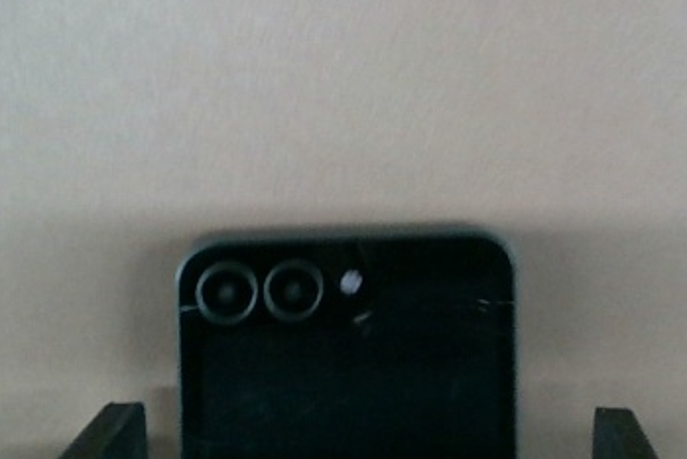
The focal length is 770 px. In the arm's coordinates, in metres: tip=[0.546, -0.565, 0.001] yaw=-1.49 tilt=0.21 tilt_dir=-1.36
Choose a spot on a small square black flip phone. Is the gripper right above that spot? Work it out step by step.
Small square black flip phone: pixel (349, 426)
Spot straight below the gripper: (371, 425)
Error right in the picture ≈ -0.004 m
Error up in the picture ≈ 0.000 m
Picture right, in the arm's axes = (cos(yaw), sin(yaw)) = (cos(-1.49), sin(-1.49)) = (0.081, -0.997)
Picture up, in the arm's axes = (-sin(yaw), cos(yaw)) = (0.997, 0.081)
Move = error right × picture right + error up × picture up = -0.004 × (0.081, -0.997) + 0.000 × (0.997, 0.081) = (0.000, 0.004) m
Target = tip + move = (0.546, -0.565) + (0.000, 0.004) = (0.546, -0.561) m
Distance to move = √(0.000² + 0.004²) = 0.004 m
Lined up (within 0.02 m)? 0.004 < 0.02, so yes
